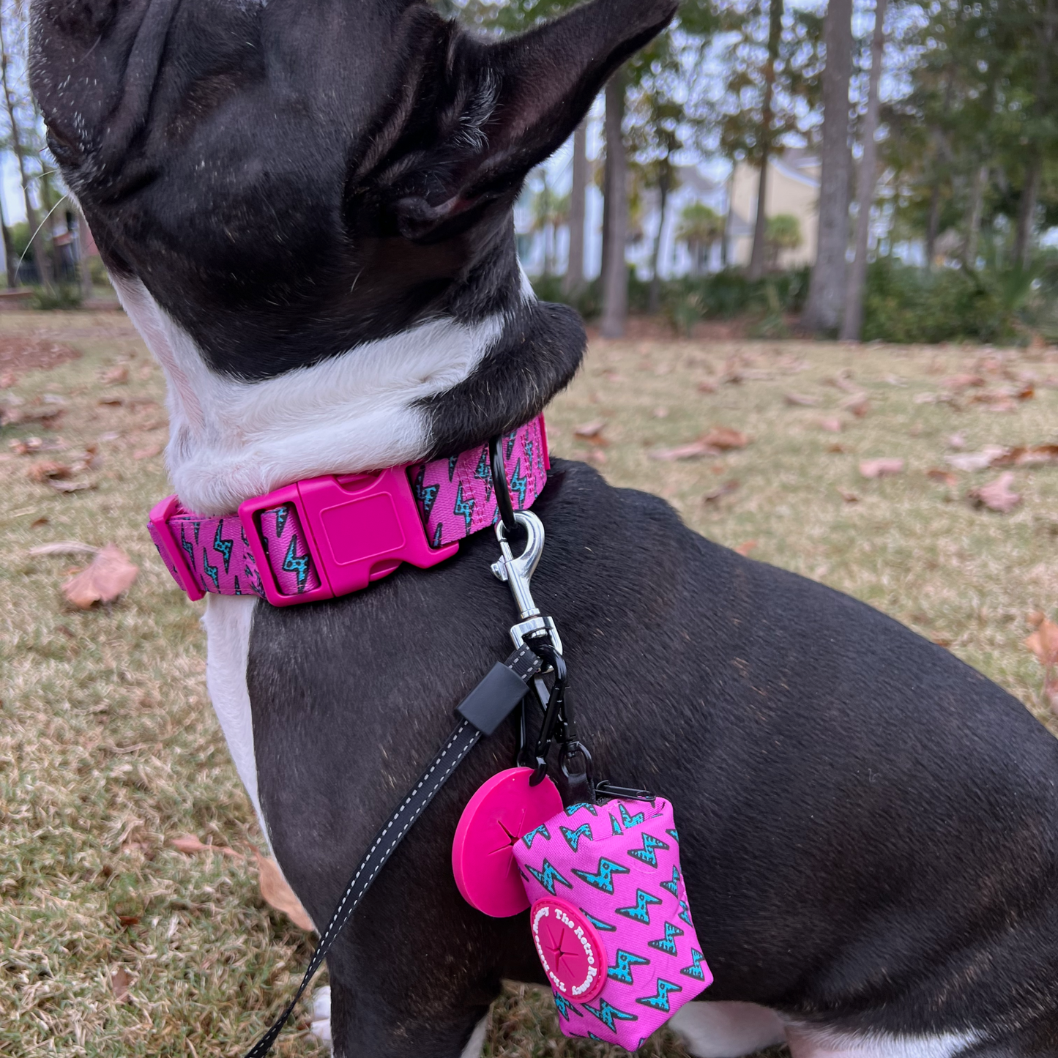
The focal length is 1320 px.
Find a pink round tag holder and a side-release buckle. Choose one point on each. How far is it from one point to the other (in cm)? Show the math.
Pink round tag holder: pixel (498, 839), depth ≈ 39.8 cm
Side-release buckle: pixel (347, 530), depth ≈ 41.4 cm
Offset across the image ≈ 10.5 cm
Depth offset = 41.4 - 39.8 = 1.6 cm
Total distance = √(offset across the image² + depth offset²) = √(10.5² + 1.6²) = 10.6 cm
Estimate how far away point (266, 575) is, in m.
0.421
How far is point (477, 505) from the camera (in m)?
0.428
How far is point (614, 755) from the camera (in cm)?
42.4
